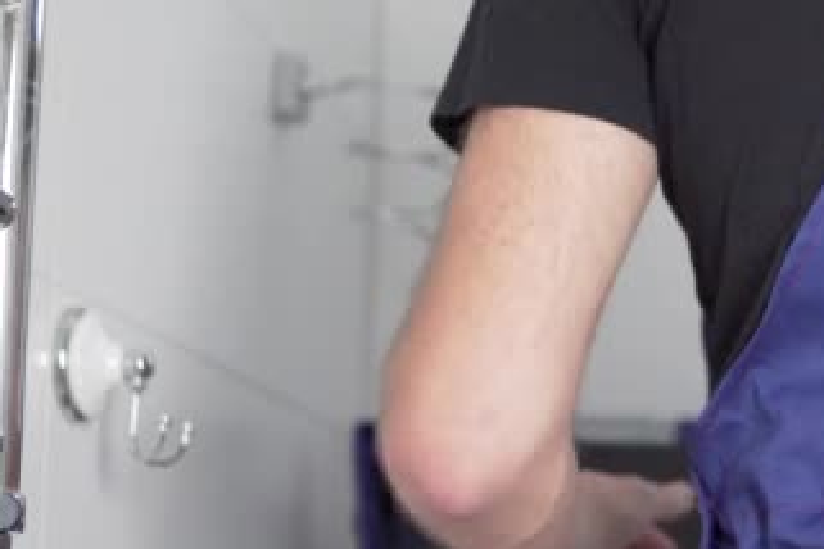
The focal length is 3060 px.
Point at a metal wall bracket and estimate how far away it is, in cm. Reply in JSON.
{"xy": [109, 375], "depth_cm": 154.6}
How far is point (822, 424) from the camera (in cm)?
132.3
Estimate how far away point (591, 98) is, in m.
1.342
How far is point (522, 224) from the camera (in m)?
1.327
